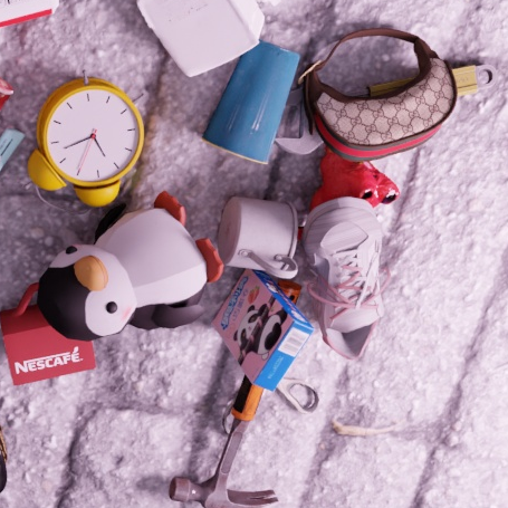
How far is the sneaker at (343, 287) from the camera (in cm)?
116.4
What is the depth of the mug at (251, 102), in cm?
111.2
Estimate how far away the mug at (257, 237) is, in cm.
115.7
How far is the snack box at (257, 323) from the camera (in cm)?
117.5
